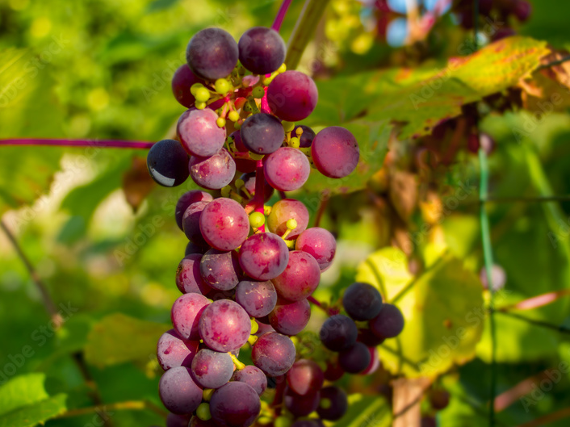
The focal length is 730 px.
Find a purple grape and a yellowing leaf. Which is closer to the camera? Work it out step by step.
Purple grape: at (224, 224), depth ≈ 17.9 cm
Yellowing leaf: at (427, 312), depth ≈ 26.5 cm
Depths: 17.9 < 26.5
Answer: purple grape
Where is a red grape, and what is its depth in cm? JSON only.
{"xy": [335, 152], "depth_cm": 18.6}
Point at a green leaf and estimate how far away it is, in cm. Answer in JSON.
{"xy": [427, 87], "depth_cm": 24.5}
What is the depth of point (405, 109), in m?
0.243
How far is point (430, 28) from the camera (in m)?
0.329
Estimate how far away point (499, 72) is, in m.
0.239
